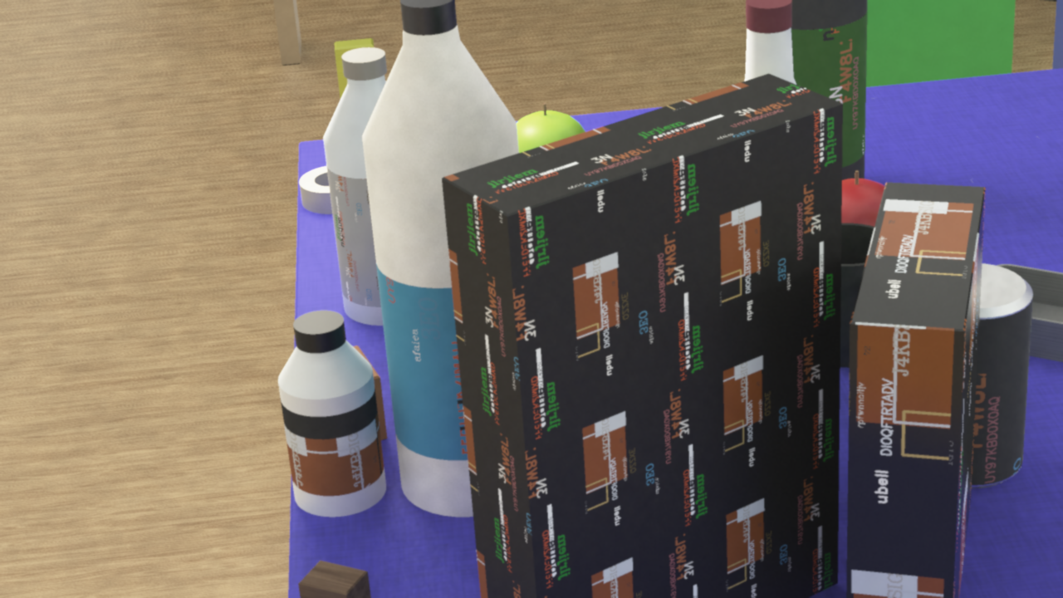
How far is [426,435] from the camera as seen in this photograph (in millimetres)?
1144

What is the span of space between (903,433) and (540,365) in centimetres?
18.8

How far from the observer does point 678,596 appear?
1.008 metres

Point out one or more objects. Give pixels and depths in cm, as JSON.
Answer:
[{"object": "bottle", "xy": [330, 420], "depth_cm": 114.2}]

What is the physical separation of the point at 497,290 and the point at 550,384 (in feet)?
0.177

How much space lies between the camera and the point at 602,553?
96.5 centimetres

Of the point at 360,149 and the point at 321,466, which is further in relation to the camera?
the point at 360,149

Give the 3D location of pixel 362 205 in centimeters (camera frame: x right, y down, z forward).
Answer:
(-11.8, -6.5, 134.8)

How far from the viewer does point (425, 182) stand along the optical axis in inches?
41.87

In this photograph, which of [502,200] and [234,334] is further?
[234,334]

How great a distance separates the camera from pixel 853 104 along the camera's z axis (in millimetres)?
1471

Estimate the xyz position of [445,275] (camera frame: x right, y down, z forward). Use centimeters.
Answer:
(-4.8, -1.3, 108.9)

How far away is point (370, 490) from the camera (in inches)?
46.29

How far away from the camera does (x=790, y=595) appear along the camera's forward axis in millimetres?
1059

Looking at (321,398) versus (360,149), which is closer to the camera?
(321,398)

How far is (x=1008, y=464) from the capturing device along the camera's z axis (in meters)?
1.150

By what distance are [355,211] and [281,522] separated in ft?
5.161

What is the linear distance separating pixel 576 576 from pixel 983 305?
0.306m
